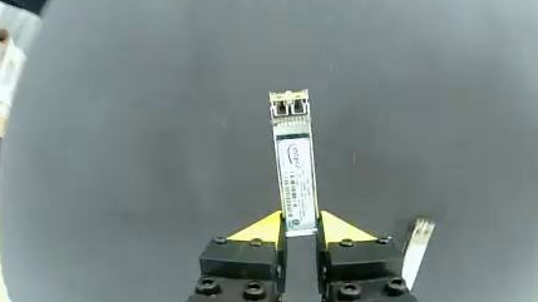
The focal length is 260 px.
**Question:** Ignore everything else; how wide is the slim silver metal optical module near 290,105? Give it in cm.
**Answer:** 1.4 centimeters.

